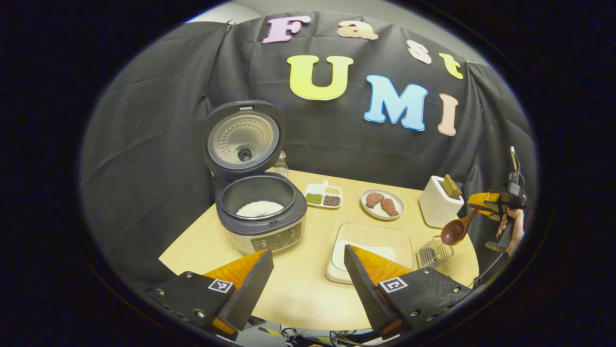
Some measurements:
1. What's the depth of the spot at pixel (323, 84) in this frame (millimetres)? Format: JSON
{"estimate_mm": 675}
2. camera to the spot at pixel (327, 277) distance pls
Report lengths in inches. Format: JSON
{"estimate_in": 13.8}
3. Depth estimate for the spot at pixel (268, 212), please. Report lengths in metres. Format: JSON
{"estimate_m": 0.506}
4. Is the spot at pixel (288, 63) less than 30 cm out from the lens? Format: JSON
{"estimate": false}
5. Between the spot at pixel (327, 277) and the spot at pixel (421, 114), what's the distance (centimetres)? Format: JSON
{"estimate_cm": 101.6}
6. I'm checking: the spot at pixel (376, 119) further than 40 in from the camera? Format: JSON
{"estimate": false}
